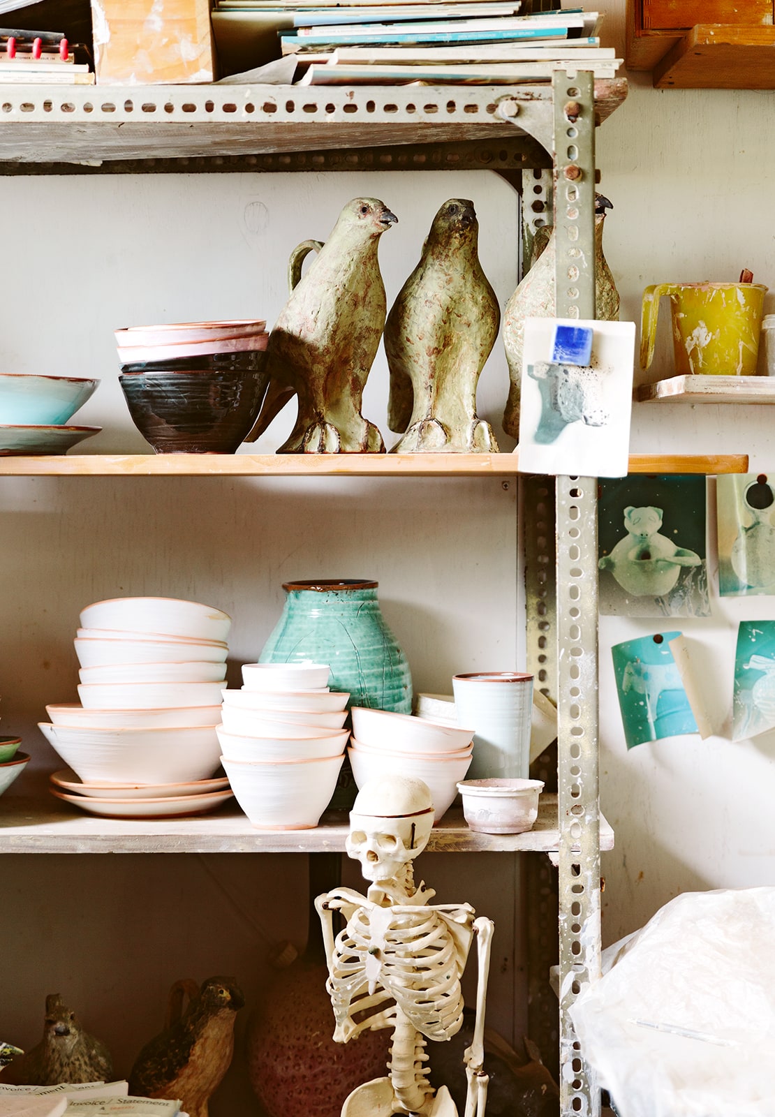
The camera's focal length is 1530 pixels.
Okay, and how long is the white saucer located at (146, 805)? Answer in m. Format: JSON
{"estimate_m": 0.18}
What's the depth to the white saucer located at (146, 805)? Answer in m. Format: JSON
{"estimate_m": 1.60}
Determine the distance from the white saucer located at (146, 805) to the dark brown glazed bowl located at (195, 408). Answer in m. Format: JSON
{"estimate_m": 0.42}
